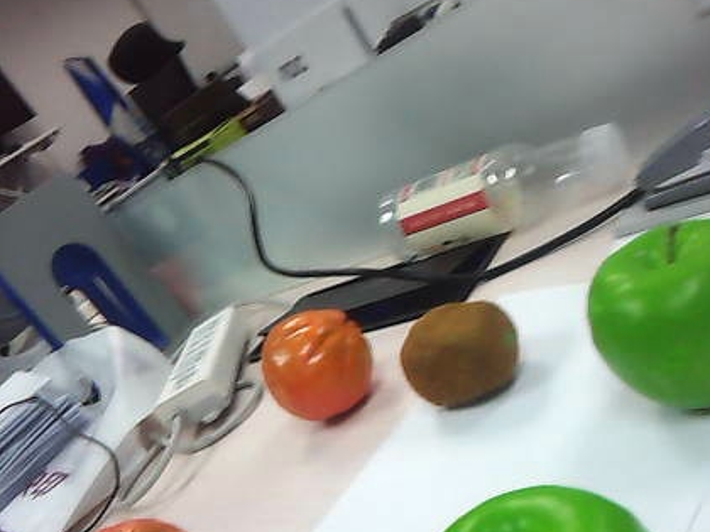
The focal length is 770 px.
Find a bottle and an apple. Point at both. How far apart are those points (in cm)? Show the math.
Bottle: at (506, 190), depth ≈ 58.7 cm
Apple: at (690, 304), depth ≈ 30.5 cm
Offset across the image ≈ 11.6 cm
Depth offset = 58.7 - 30.5 = 28.2 cm
Straight-line distance = sqrt(offset across the image^2 + depth offset^2) = sqrt(11.6^2 + 28.2^2) = 30.5 cm
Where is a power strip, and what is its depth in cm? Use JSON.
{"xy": [198, 392], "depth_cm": 64.0}
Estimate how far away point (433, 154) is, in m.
0.662
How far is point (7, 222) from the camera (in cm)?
84.3
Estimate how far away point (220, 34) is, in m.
5.090
